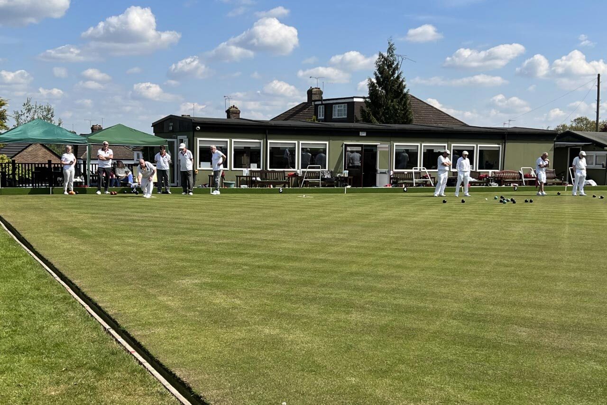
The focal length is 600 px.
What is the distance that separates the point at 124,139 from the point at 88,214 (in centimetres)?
1178

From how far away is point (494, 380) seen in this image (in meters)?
4.21

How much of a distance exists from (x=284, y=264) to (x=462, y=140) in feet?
88.1

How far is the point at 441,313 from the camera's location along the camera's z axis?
229 inches

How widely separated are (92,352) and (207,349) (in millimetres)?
866

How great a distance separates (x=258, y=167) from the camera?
96.2 feet

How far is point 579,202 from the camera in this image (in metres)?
20.4

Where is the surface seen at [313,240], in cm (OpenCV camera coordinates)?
(16, 65, 1022)

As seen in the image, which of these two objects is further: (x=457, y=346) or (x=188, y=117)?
(x=188, y=117)

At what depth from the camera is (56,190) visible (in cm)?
2223

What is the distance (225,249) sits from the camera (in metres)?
9.08

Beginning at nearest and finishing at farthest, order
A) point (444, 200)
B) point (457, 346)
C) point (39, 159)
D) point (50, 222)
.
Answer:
1. point (457, 346)
2. point (50, 222)
3. point (444, 200)
4. point (39, 159)

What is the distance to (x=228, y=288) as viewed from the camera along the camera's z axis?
21.7 feet

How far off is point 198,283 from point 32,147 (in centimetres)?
5189

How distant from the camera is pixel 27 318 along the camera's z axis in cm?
548

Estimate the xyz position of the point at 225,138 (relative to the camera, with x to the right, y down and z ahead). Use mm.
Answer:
(-3653, -2998, 28328)

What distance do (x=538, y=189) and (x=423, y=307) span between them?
25.5 meters

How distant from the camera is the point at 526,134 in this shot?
34.1m

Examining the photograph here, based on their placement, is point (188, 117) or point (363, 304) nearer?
point (363, 304)

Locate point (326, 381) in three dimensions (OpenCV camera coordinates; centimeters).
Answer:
(15, 122, 412)

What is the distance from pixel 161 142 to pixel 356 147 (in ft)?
33.9

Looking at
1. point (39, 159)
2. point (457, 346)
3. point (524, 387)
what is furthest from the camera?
point (39, 159)

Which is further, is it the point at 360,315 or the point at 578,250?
the point at 578,250
